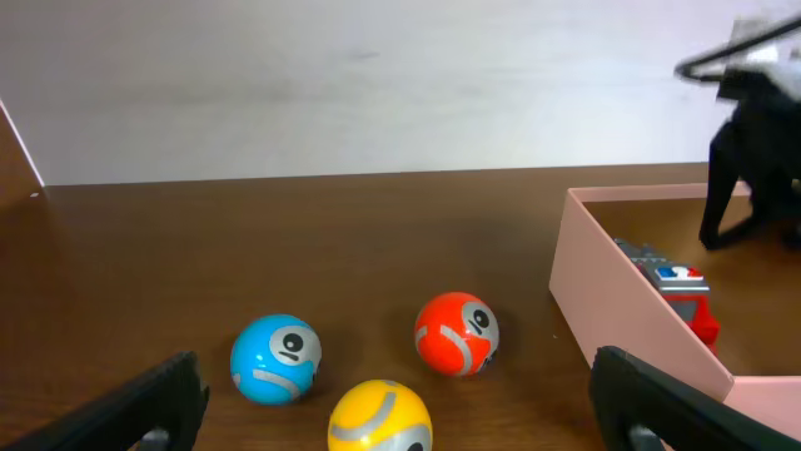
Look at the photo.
Input: If the two vertical halves of the frame changed places, would the blue ball at (277, 352) be found to the left of the centre line?
Output: no
Input: If a robot asked for the leftmost of the blue ball at (277, 352) and the orange ball at (457, 333) picked the blue ball at (277, 352), did it make a mistake?
Output: no
Input: Which is safer from a crop that removes the bottom part of the photo, the yellow ball at (379, 421) or the orange ball at (457, 333)?
Output: the orange ball
